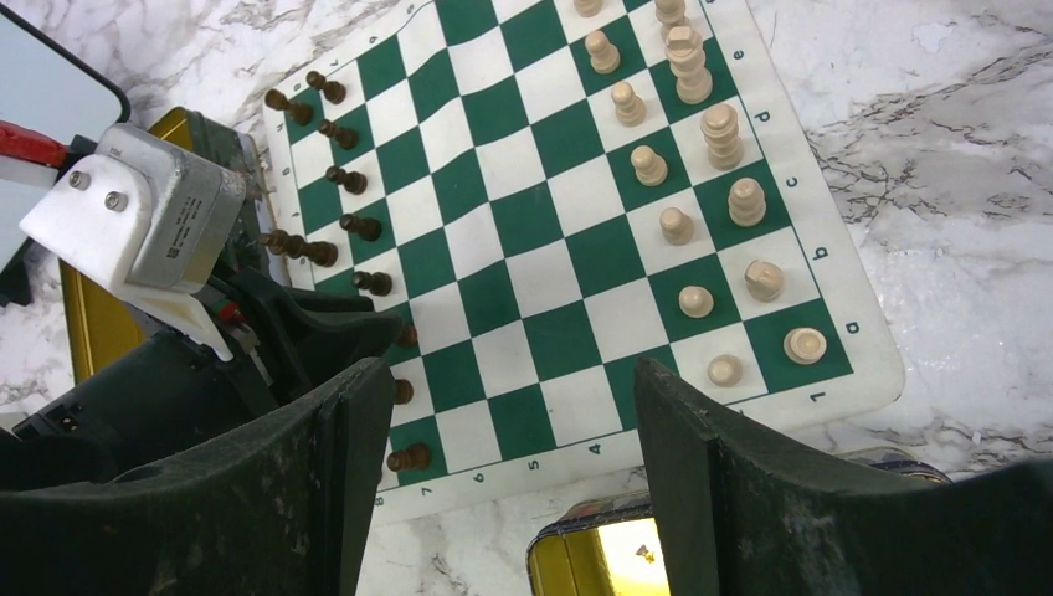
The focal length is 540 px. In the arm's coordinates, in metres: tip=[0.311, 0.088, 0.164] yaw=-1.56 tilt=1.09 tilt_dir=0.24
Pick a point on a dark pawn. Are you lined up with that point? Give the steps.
Dark pawn: at (363, 226)
Going straight down, the gripper lands at: (636, 380)
Gap right in the picture ≈ -0.169 m
Gap up in the picture ≈ 0.102 m
Picture right, in the arm's axes = (cos(yaw), sin(yaw)) = (cos(-1.56), sin(-1.56)) = (0.011, -1.000)
Picture up, in the arm's axes = (-sin(yaw), cos(yaw)) = (1.000, 0.011)
Move = gap right × picture right + gap up × picture up = -0.169 × (0.011, -1.000) + 0.102 × (1.000, 0.011) = (0.100, 0.170) m
New position = tip + move = (0.311, 0.088) + (0.100, 0.170) = (0.411, 0.258) m
Distance to move = √(0.100² + 0.170²) = 0.197 m
Lined up (within 0.02 m)? 0.197 ≥ 0.02, so no
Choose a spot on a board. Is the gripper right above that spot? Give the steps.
Board: at (528, 260)
Going straight down, the gripper lands at: (636, 380)
Gap right in the picture ≈ -0.059 m
Gap up in the picture ≈ 0.071 m
Picture right, in the arm's axes = (cos(yaw), sin(yaw)) = (cos(-1.56), sin(-1.56)) = (0.011, -1.000)
Picture up, in the arm's axes = (-sin(yaw), cos(yaw)) = (1.000, 0.011)
Move = gap right × picture right + gap up × picture up = -0.059 × (0.011, -1.000) + 0.071 × (1.000, 0.011) = (0.070, 0.060) m
New position = tip + move = (0.311, 0.088) + (0.070, 0.060) = (0.381, 0.148) m
Distance to move = √(0.070² + 0.060²) = 0.092 m
Lined up (within 0.02 m)? 0.092 ≥ 0.02, so no
